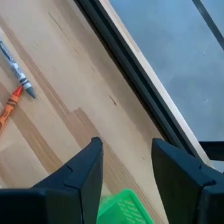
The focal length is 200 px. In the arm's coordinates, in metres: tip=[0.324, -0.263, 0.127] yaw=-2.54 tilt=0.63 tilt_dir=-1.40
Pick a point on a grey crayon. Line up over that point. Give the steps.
Grey crayon: at (9, 59)
Spot straight below the gripper: (86, 150)
Gap right in the picture: about -0.091 m
Gap up in the picture: about 0.096 m
Picture right, in the arm's axes = (cos(yaw), sin(yaw)) = (cos(-2.54), sin(-2.54)) = (-0.824, -0.566)
Picture up, in the arm's axes = (-sin(yaw), cos(yaw)) = (0.566, -0.824)
Move = gap right * picture right + gap up * picture up = -0.091 * (-0.824, -0.566) + 0.096 * (0.566, -0.824) = (0.129, -0.028) m
Goal = tip + move = (0.324, -0.263) + (0.129, -0.028) = (0.453, -0.291) m
Distance to move = sqrt(0.129^2 + (-0.028)^2) = 0.132 m
Lined up before moving (within 0.02 m)? 0.132 >= 0.02, so no
